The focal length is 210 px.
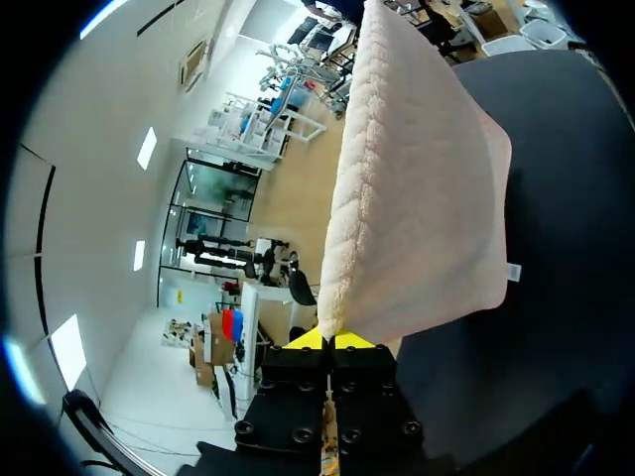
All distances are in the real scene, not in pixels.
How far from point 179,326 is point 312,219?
355.4 centimetres

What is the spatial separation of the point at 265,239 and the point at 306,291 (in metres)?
1.78

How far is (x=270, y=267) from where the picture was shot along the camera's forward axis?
99.82 inches

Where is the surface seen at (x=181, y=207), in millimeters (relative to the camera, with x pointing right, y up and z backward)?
(-3277, 859, -3900)

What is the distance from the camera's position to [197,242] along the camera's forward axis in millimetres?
2327

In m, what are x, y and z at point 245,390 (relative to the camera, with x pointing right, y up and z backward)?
(-0.701, -1.269, -1.425)

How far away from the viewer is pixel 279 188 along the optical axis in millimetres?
3567

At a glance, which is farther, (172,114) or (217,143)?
(217,143)

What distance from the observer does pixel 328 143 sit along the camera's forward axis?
2.45m

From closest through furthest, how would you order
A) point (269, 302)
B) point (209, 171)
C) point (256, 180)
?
1. point (269, 302)
2. point (209, 171)
3. point (256, 180)

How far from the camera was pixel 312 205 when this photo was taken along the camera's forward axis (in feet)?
8.22

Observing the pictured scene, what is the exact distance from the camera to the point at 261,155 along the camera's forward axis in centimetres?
373.6

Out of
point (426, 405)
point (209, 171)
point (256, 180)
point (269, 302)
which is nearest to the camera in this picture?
point (426, 405)

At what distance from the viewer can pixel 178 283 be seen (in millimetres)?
4041

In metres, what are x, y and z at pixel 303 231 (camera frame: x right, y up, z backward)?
(-0.275, 0.172, -2.568)

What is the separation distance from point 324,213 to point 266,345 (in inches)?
76.10

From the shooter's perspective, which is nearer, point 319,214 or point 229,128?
point 319,214

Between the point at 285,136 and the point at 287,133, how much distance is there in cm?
112.6

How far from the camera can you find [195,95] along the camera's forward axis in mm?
2543

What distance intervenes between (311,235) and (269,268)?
26.68 inches

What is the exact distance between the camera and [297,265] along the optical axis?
8.295 feet

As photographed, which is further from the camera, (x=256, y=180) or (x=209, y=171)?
(x=256, y=180)

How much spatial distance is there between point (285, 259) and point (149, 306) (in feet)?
12.68
